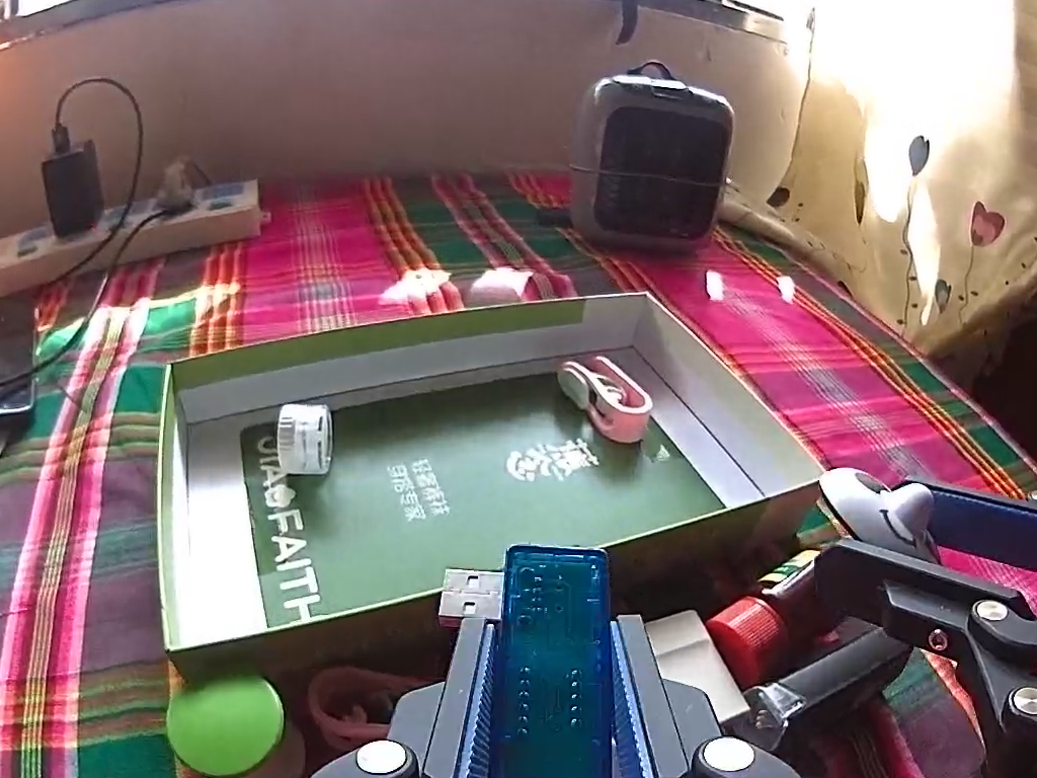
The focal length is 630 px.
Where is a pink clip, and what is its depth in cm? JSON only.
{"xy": [617, 405], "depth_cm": 27.1}
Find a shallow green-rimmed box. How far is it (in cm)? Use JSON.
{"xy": [758, 474], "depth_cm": 27.1}
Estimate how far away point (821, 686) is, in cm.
17.3
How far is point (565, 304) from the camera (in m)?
0.303
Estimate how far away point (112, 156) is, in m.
0.412
